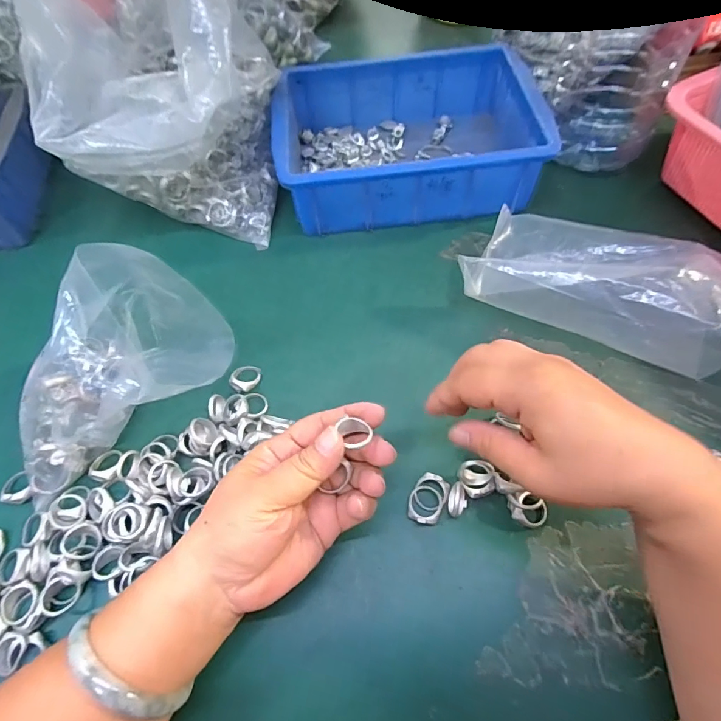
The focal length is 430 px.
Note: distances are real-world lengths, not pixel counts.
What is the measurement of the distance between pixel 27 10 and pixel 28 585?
1.396 ft

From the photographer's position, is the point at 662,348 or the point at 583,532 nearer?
the point at 583,532

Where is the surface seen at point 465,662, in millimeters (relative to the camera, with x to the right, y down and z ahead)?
(61, 177, 250)

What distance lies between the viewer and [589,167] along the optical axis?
1.447 feet

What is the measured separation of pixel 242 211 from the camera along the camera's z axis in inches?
16.35

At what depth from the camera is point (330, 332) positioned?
0.365m

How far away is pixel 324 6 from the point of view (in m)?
0.591

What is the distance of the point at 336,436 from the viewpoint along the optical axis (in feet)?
0.752

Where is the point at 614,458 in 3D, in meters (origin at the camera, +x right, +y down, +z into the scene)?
(0.111, 0.043, 0.187)

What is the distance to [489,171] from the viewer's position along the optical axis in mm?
375

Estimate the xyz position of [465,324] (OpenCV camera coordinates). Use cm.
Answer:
(8.9, -3.0, 36.0)

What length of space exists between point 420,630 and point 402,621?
0.039 ft

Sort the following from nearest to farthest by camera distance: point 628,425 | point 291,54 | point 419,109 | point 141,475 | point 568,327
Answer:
point 628,425
point 141,475
point 568,327
point 419,109
point 291,54

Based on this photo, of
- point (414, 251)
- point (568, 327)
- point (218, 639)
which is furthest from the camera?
point (414, 251)

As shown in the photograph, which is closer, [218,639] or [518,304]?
[218,639]

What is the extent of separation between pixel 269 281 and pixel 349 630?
286 mm

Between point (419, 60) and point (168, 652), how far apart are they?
523mm

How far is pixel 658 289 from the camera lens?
0.957ft

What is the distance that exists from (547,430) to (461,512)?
11.4 centimetres

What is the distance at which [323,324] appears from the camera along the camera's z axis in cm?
37.0

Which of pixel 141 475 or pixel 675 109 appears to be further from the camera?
pixel 675 109

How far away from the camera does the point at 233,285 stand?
398 mm

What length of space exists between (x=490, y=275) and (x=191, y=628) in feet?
1.055
